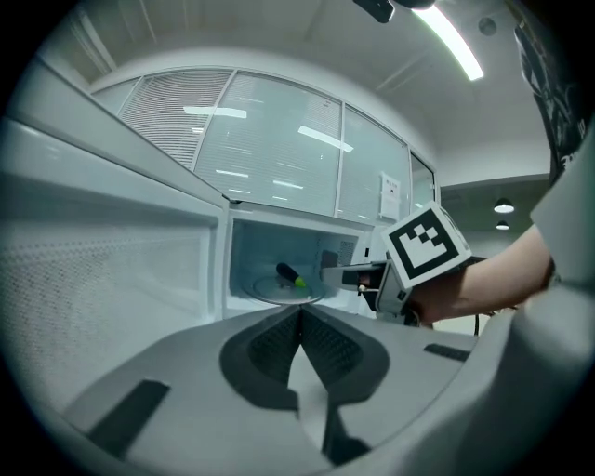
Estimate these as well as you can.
**Question:** Please tell me the depth of the food at (x=290, y=274) as seen from the camera. Reply in plain English.
**Answer:** The food at (x=290, y=274) appears at a camera distance of 17.7 inches.

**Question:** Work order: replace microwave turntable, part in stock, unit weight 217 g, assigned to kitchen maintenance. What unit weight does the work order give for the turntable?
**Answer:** 217 g

**Question:** Which is nearer to the camera, would you say: the surface at (x=325, y=183) or the surface at (x=320, y=341)? Reply in plain English.
**Answer:** Of the surface at (x=325, y=183) and the surface at (x=320, y=341), nearest the camera position is the surface at (x=320, y=341).

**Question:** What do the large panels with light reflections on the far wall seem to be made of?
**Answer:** They seem to be made of glass.

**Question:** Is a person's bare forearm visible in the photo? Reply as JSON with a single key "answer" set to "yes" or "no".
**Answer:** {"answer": "yes"}

**Question:** What is the direct line distance between the food at (x=290, y=274) and the surface at (x=355, y=167)? Reply in plain English.
**Answer:** The Euclidean distance from the food at (x=290, y=274) to the surface at (x=355, y=167) measures 45.7 inches.

**Question:** Could you figure out which of the surface at (x=294, y=227) and the surface at (x=331, y=215) is farther away? Reply in plain English.
**Answer:** Of the surface at (x=294, y=227) and the surface at (x=331, y=215), the more distant from the viewpoint is the surface at (x=331, y=215).

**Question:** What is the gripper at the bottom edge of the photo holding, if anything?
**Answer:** Nothing

